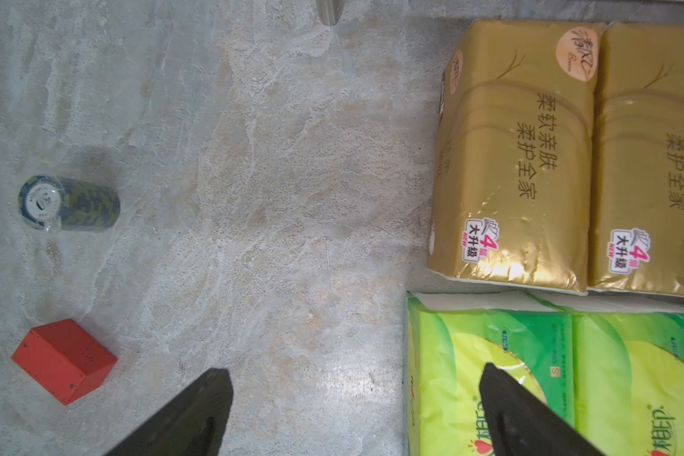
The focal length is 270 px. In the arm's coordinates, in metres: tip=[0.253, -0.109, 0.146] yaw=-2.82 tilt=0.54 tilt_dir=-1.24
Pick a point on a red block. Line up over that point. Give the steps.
Red block: at (59, 355)
Where the gripper would land: (360, 295)
Offset right in the picture ≈ -0.231 m
Offset up in the picture ≈ -0.038 m
Picture right, in the arm's axes = (cos(yaw), sin(yaw)) = (cos(-2.82), sin(-2.82)) = (-0.949, -0.316)
Picture up, in the arm's axes = (-sin(yaw), cos(yaw)) = (0.316, -0.949)
Move = offset right × picture right + offset up × picture up = -0.231 × (-0.949, -0.316) + (-0.038) × (0.316, -0.949) = (0.207, 0.109) m
New position = tip + move = (0.253, -0.109) + (0.207, 0.109) = (0.460, 0.000) m
Distance to move = √(0.207² + 0.109²) = 0.234 m
Lined up to begin with (within 0.02 m)? 0.234 ≥ 0.02, so no
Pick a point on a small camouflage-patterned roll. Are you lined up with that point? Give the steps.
Small camouflage-patterned roll: at (64, 203)
Where the gripper would land: (360, 295)
Offset right in the picture ≈ -0.214 m
Offset up in the picture ≈ 0.069 m
Picture right, in the arm's axes = (cos(yaw), sin(yaw)) = (cos(-2.82), sin(-2.82)) = (-0.949, -0.316)
Picture up, in the arm's axes = (-sin(yaw), cos(yaw)) = (0.316, -0.949)
Move = offset right × picture right + offset up × picture up = -0.214 × (-0.949, -0.316) + 0.069 × (0.316, -0.949) = (0.225, 0.002) m
New position = tip + move = (0.253, -0.109) + (0.225, 0.002) = (0.478, -0.107) m
Distance to move = √(0.225² + 0.002²) = 0.225 m
Lined up (within 0.02 m)? 0.225 ≥ 0.02, so no
